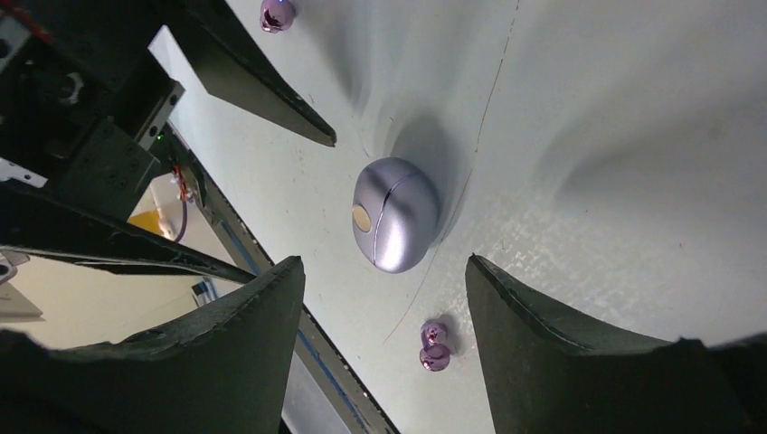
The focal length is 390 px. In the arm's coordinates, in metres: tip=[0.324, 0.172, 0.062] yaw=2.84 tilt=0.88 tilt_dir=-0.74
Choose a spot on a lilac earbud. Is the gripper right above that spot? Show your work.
Lilac earbud: at (435, 353)
Going straight down, the gripper lands at: (469, 215)
Gap right in the picture ≈ -0.007 m
Gap up in the picture ≈ -0.099 m
Picture right, in the arm's axes = (cos(yaw), sin(yaw)) = (cos(2.84), sin(2.84)) = (-0.955, 0.297)
Picture up, in the arm's axes = (-sin(yaw), cos(yaw)) = (-0.297, -0.955)
Move = gap right × picture right + gap up × picture up = -0.007 × (-0.955, 0.297) + (-0.099) × (-0.297, -0.955) = (0.036, 0.092) m
Goal = tip + move = (0.324, 0.172) + (0.036, 0.092) = (0.360, 0.264) m
Length of the move = √(0.036² + 0.092²) = 0.099 m
Lined up (within 0.02 m)? 0.099 ≥ 0.02, so no
